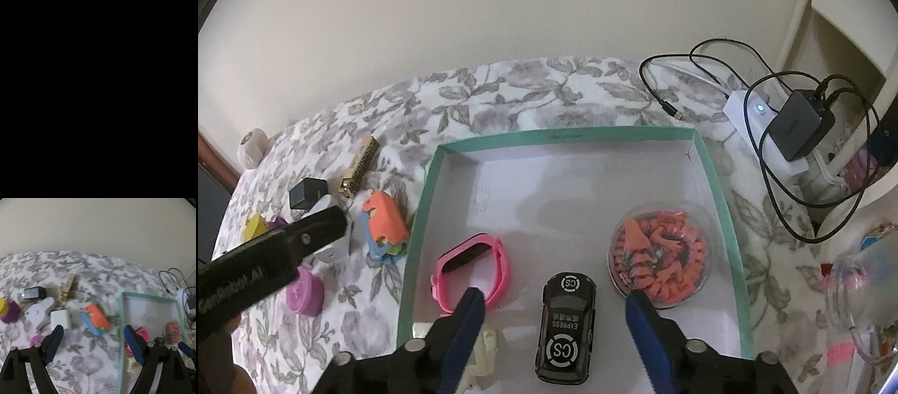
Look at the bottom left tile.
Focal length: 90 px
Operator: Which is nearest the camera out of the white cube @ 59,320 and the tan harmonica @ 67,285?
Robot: the white cube
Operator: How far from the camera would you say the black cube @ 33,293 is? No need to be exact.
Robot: 18 cm
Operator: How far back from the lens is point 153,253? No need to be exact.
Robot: 32 cm
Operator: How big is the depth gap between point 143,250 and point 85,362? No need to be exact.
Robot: 17 cm
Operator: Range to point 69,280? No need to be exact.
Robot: 23 cm
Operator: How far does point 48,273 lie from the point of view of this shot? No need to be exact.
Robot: 26 cm
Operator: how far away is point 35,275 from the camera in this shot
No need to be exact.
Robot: 25 cm
